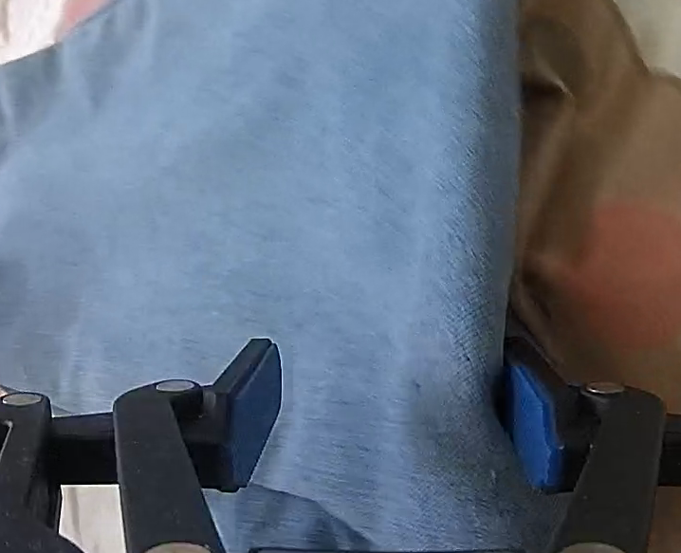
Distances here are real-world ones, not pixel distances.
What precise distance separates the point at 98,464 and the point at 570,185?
0.445ft

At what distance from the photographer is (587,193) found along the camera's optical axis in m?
0.173

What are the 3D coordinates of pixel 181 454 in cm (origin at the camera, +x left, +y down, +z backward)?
(1.9, 2.1, -8.0)

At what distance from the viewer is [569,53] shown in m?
0.175

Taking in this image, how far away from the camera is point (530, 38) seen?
0.177 metres

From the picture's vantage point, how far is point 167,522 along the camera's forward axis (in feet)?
0.216

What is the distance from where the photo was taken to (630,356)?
0.532 ft

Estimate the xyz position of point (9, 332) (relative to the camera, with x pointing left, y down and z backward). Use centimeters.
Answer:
(19.7, 3.7, -38.5)

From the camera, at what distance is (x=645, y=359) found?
16.0cm

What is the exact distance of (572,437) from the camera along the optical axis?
90mm

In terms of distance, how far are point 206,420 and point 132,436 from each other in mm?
14

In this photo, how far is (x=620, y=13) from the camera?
0.173 metres

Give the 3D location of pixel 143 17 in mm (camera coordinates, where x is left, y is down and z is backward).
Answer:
(99, -124, -320)

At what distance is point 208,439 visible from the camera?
0.305 ft
